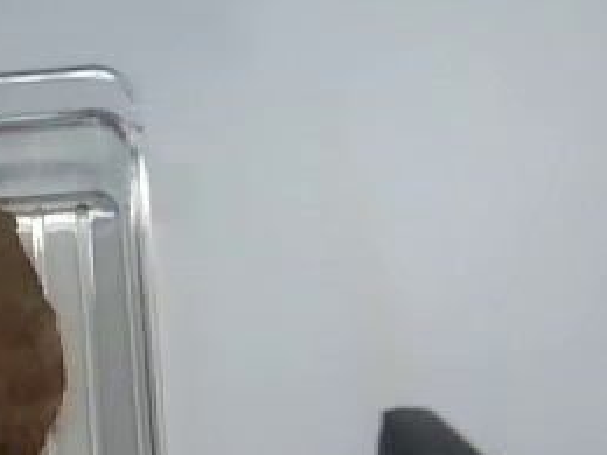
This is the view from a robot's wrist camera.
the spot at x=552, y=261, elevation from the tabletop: 0.000 m
